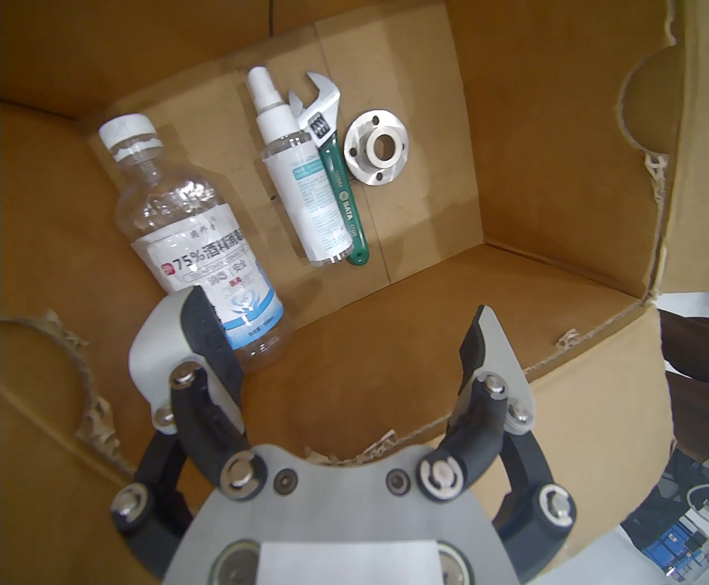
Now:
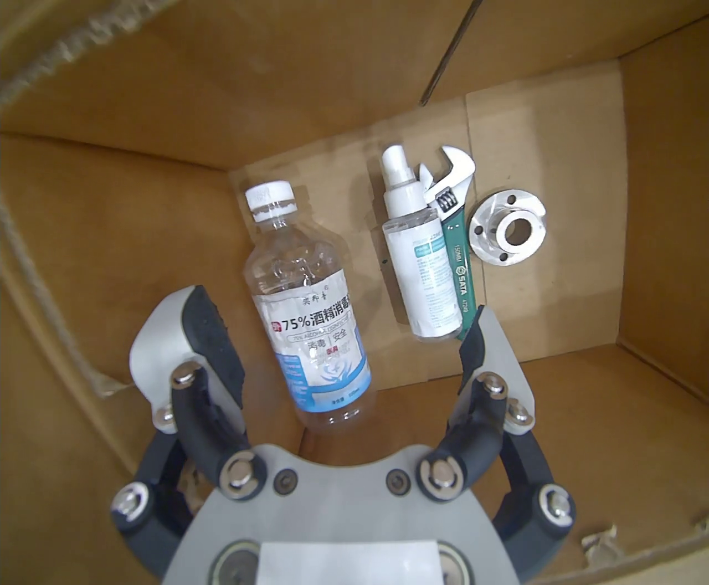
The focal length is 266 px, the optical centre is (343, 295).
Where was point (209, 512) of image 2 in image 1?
on the gripper
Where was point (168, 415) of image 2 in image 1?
on the gripper
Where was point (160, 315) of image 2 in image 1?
on the gripper
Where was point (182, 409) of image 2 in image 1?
on the gripper
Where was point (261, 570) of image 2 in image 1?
on the gripper
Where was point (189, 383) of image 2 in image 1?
on the gripper
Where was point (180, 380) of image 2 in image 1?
on the gripper
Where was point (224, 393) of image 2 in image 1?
on the gripper
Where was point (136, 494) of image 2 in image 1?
on the gripper
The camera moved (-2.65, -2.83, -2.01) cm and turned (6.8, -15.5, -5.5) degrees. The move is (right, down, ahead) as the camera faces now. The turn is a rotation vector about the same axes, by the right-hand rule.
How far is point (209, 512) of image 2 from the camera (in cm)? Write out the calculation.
Match in image 1: it moves with the camera, so can't triangulate
Estimated depth ~ 5.3 cm
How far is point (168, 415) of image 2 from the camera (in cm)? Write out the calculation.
Match in image 1: it moves with the camera, so can't triangulate
Estimated depth ~ 7.8 cm
